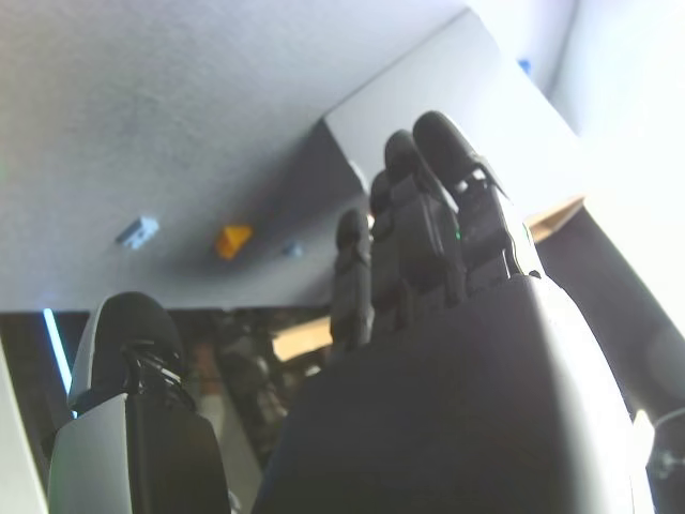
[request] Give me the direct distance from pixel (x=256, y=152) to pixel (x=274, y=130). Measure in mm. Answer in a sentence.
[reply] Measured point to point, pixel (x=256, y=152) and pixel (x=274, y=130) are 28 millimetres apart.
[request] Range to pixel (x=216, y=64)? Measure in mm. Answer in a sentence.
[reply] Pixel (x=216, y=64) is at a depth of 215 millimetres.
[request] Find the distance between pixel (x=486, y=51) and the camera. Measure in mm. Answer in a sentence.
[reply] The distance between the lens and pixel (x=486, y=51) is 262 millimetres.
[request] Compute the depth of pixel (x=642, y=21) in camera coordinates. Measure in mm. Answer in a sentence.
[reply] In camera coordinates, pixel (x=642, y=21) has a depth of 289 millimetres.
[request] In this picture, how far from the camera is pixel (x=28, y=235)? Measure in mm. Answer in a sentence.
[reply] Pixel (x=28, y=235) appears at a camera distance of 259 millimetres.
